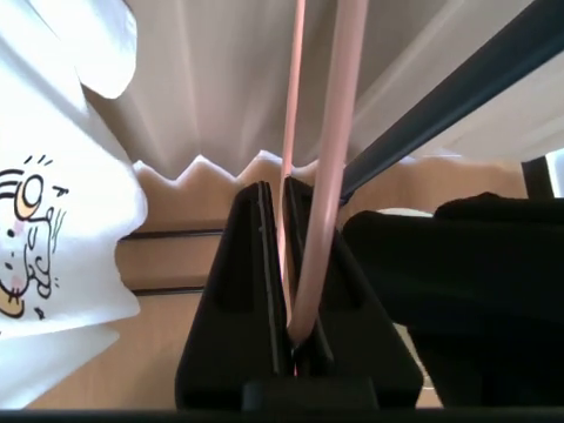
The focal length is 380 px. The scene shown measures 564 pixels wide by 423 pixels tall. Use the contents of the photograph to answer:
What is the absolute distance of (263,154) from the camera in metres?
1.098

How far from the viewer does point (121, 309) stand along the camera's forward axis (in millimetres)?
725

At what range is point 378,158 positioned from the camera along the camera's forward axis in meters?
0.250

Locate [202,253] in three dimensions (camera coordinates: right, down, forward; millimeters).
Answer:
(-229, 122, 1104)

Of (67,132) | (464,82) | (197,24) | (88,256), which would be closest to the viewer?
(464,82)

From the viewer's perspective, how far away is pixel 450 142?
3.726ft

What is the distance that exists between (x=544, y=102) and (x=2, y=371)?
109.2 centimetres

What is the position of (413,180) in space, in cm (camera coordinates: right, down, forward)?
(42.6, -10.1, 129.1)

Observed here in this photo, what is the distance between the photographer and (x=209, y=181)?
1.160m

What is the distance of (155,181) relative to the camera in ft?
3.689

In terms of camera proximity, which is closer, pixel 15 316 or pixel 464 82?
pixel 464 82

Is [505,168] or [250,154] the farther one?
[505,168]

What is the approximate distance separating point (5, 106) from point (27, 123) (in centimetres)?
3.2

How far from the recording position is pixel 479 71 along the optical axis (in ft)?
0.507

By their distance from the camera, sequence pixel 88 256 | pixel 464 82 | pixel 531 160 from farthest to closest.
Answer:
pixel 531 160, pixel 88 256, pixel 464 82

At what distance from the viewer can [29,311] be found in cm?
42.2

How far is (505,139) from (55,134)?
114.2 centimetres

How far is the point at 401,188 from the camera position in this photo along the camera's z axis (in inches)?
50.19

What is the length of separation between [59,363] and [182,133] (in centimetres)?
52.0

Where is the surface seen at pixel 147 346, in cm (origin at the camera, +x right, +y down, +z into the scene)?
(-36.7, 37.0, 102.2)

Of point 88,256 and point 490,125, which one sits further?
point 490,125

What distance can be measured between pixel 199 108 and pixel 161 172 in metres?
0.292

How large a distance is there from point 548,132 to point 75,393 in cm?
142.7
